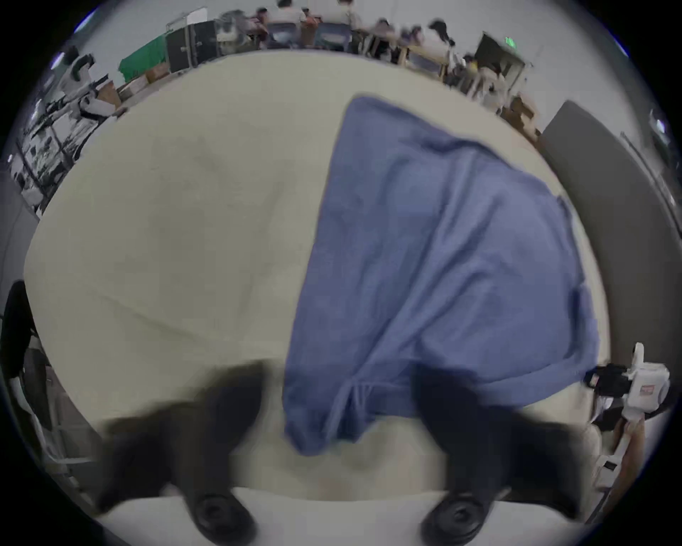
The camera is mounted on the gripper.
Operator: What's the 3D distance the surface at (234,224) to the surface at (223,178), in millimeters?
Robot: Around 53 millimeters
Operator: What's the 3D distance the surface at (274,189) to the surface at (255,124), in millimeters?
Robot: Around 120 millimeters
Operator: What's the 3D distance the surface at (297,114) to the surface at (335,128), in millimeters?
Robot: Around 60 millimeters
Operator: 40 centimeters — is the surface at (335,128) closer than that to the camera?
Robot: Yes
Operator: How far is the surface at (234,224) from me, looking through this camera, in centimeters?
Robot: Around 15.8 centimeters
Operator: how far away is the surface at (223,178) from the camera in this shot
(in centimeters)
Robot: Around 15.9 centimeters
